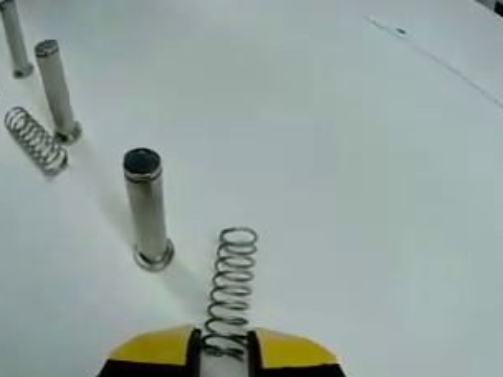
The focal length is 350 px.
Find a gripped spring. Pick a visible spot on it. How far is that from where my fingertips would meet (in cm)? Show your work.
Where the fingertips would meet: at (227, 338), depth ≈ 12.5 cm
Gripped spring: at (234, 280), depth ≈ 14.0 cm
Ahead = object depth − fingertip depth = 14.0 − 12.5 = 1.5 cm
Right of the fingertips ≈ 0.3 cm
Down from the fingertips ≈ -2.0 cm
Distance = √(ahead² + right² + down²) = √(1.5² + 0.3² + (-2.0)²) = 2.5 cm
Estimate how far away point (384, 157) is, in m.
0.196
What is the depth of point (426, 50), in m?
0.316
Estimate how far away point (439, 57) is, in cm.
31.2
